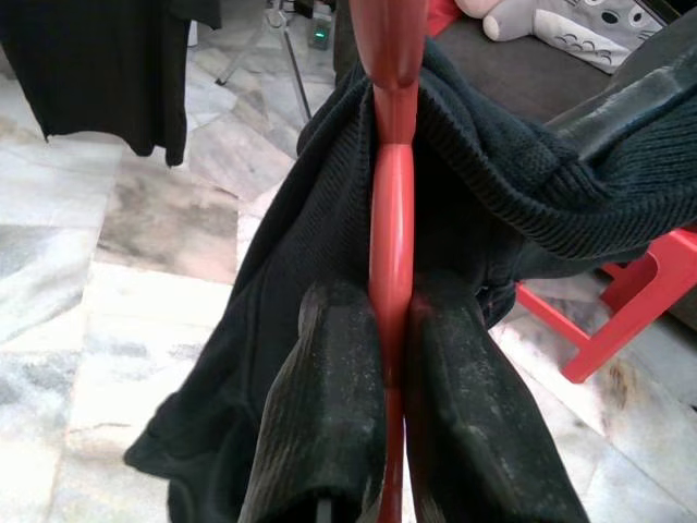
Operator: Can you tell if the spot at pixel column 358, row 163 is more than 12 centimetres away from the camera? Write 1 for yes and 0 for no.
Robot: 0
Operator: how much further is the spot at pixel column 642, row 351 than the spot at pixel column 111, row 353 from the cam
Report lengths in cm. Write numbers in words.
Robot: Thirty-four centimetres.
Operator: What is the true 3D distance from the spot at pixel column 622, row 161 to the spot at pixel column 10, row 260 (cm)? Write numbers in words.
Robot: One hundred eight centimetres.
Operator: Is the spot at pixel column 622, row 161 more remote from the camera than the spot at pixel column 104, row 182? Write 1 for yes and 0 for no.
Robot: 0
